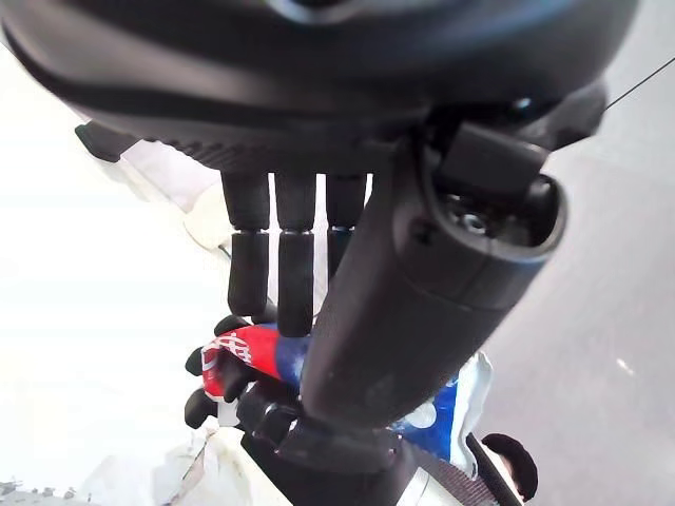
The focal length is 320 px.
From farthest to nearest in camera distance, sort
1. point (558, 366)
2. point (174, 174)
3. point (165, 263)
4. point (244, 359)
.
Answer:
point (558, 366) > point (174, 174) > point (165, 263) > point (244, 359)

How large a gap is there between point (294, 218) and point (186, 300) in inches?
14.36

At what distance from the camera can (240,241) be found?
0.139 meters

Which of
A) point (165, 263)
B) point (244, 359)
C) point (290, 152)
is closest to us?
point (290, 152)

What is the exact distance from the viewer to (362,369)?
0.267 feet

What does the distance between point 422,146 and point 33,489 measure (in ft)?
0.865

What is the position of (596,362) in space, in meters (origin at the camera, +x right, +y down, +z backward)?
(0.624, 0.237, -0.769)

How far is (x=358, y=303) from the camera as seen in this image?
7.2 centimetres

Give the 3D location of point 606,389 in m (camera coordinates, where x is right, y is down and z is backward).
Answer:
(0.647, 0.303, -0.765)

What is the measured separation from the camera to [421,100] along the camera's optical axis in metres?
0.049

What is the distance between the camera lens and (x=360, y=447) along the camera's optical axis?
6.44 inches

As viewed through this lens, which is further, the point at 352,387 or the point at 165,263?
the point at 165,263

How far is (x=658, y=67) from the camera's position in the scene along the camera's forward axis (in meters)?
0.699

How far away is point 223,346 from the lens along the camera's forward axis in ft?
0.573

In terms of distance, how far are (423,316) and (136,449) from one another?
0.283 metres

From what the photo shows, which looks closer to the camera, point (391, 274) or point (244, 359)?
point (391, 274)

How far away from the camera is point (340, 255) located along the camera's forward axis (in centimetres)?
12.8

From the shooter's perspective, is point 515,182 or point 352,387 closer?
point 515,182

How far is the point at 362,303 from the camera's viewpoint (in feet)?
0.231

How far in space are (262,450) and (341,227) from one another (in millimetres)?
159

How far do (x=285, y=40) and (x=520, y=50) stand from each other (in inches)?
1.22

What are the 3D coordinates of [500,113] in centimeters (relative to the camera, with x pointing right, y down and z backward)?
(2.6, -2.4, -5.0)

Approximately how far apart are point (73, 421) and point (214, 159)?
251 mm
